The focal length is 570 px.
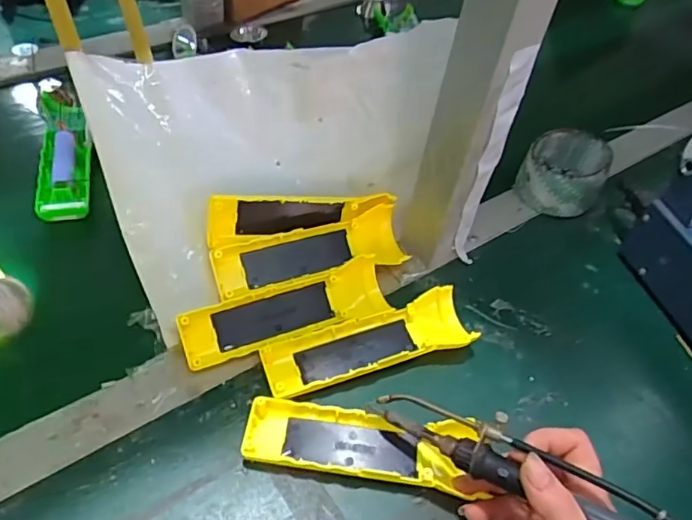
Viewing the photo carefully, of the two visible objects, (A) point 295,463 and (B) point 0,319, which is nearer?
(A) point 295,463

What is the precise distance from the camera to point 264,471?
38.5cm

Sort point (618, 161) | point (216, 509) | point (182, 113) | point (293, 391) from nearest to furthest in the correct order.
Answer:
point (216, 509), point (293, 391), point (182, 113), point (618, 161)

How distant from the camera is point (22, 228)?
1.670ft

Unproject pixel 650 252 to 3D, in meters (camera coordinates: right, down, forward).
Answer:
(0.291, -0.007, 0.542)

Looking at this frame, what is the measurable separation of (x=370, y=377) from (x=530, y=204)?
0.933 feet

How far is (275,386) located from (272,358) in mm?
31

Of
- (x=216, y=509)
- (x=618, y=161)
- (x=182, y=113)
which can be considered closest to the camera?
(x=216, y=509)

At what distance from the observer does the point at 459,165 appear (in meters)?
0.425

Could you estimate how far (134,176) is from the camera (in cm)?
42.8

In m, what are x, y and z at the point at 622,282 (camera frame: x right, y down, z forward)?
(0.266, 0.021, 0.547)

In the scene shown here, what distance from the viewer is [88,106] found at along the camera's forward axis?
40.7cm

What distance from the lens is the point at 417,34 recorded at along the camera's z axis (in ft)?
1.357

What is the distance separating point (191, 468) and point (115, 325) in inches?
5.63

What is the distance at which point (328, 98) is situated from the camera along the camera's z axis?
1.527ft

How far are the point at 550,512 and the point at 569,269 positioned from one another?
0.321 m

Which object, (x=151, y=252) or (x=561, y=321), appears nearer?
(x=151, y=252)

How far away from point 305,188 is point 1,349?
0.890ft

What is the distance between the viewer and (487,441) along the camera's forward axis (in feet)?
1.159

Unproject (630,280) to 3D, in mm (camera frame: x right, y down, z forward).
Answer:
(277, 20, 554)

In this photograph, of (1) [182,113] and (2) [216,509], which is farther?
(1) [182,113]

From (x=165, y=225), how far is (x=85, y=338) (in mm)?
109

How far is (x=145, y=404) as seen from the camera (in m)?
0.405
